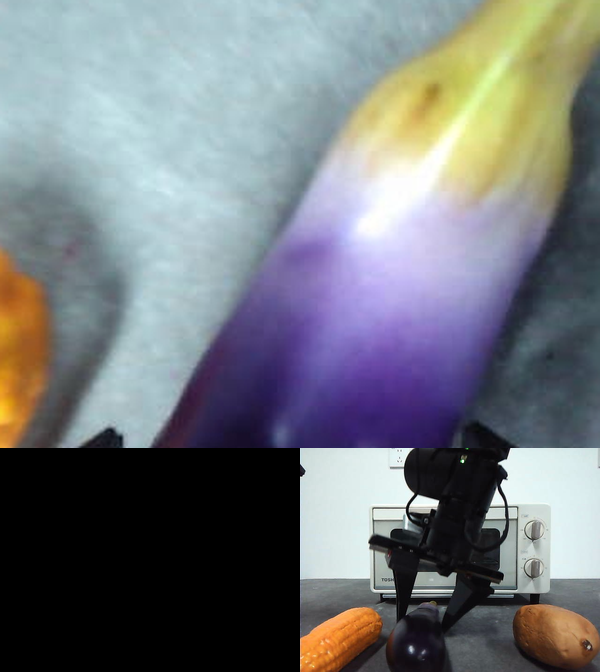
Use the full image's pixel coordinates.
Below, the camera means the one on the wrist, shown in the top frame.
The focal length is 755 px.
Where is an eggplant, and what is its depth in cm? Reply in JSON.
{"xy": [328, 442], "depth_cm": 9.5}
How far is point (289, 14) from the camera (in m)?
0.13
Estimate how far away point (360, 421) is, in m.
0.10
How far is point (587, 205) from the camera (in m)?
0.12
